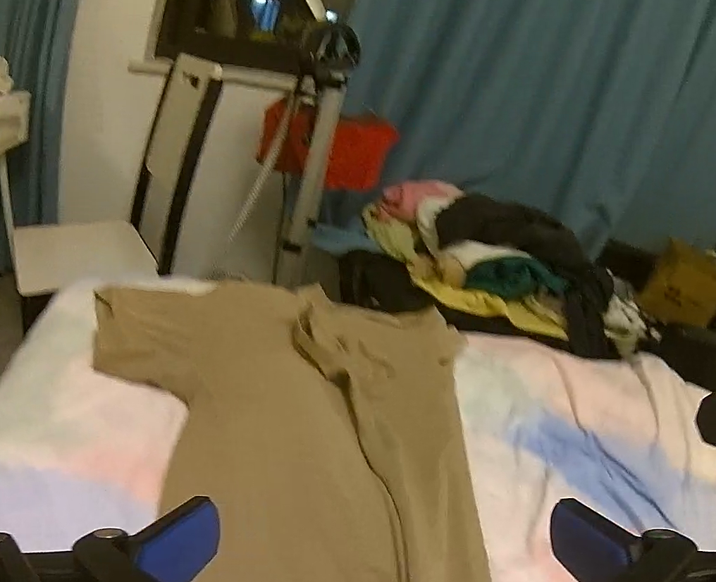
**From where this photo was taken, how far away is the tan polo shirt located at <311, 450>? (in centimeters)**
About 57.0 cm.

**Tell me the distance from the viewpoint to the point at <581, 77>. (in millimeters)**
1643 mm from the camera.

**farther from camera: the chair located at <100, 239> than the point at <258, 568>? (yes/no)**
yes

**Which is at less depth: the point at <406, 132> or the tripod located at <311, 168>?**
The tripod located at <311, 168>, it seems.

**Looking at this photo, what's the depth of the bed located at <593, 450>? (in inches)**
The depth is 28.1 in.

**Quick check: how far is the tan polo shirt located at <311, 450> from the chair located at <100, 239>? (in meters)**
1.180 m or so.

